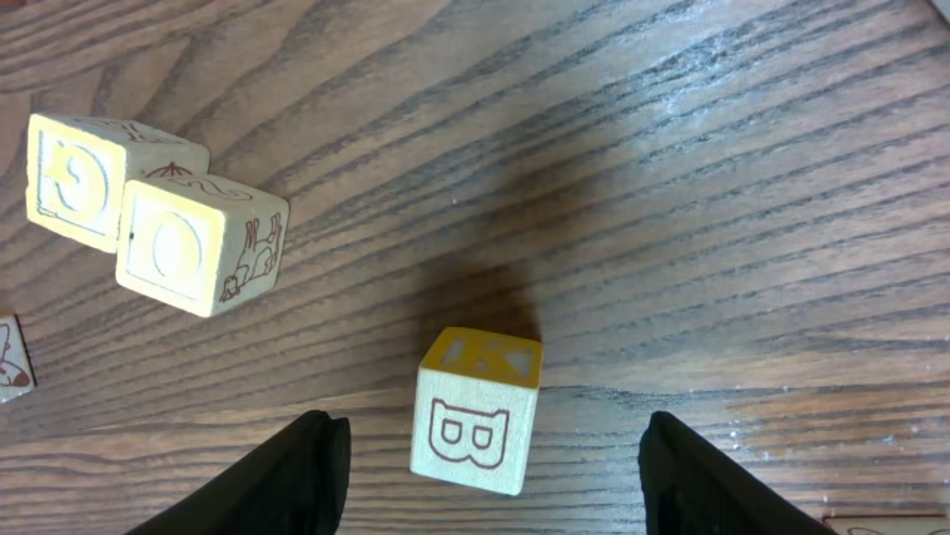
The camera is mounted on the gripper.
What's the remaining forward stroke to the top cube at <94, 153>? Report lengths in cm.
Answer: Around 5.1 cm.
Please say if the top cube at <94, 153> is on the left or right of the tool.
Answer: Left.
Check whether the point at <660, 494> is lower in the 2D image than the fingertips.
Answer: Yes.
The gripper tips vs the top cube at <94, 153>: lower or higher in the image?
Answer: Lower.
